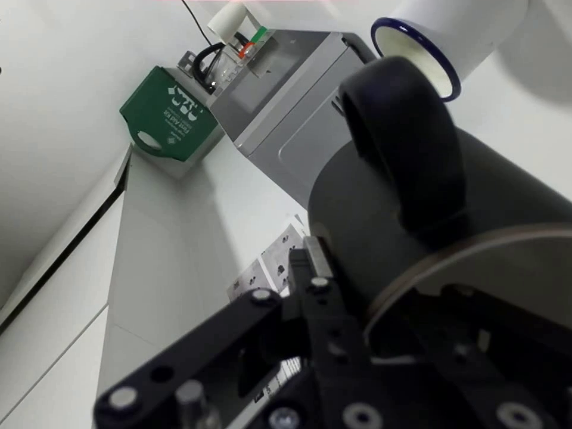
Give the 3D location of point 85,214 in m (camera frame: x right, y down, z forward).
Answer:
(-0.594, -0.001, 1.239)

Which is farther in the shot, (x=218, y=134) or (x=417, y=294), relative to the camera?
(x=218, y=134)

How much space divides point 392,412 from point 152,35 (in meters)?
1.453

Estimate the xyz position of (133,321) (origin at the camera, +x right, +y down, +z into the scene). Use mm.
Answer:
(-260, 182, 717)

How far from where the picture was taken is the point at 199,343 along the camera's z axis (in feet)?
0.328

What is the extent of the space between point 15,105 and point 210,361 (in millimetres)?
1475

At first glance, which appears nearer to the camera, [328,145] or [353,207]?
[353,207]

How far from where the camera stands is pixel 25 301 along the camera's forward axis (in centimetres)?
120.7

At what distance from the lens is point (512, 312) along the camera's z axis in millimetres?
117

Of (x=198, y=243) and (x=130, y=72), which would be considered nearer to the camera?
(x=198, y=243)

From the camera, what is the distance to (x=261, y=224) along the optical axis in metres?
0.983

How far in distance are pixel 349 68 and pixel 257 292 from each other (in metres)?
0.554

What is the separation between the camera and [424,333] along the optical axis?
0.100 meters

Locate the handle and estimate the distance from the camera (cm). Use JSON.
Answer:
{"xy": [411, 142], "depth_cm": 11.6}

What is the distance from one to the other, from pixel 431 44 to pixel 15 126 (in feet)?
4.491

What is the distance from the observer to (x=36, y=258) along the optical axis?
1.409 metres

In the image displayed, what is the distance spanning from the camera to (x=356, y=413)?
7.4 cm

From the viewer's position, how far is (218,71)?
1264mm

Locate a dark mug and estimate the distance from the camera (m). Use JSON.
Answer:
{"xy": [387, 209], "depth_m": 0.137}
